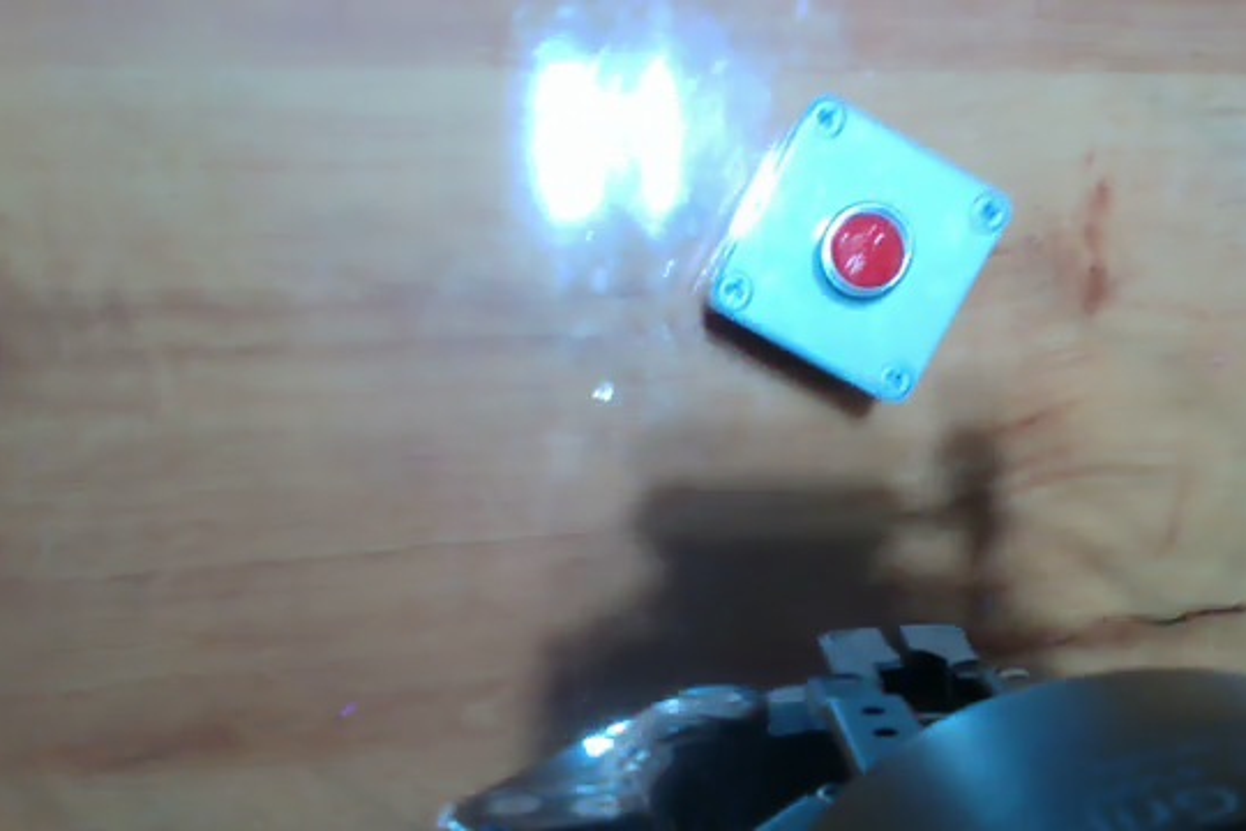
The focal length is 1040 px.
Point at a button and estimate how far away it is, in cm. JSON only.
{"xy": [864, 245], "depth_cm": 32.4}
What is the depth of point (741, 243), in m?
0.333
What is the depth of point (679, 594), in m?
0.429
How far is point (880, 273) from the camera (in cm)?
32.6
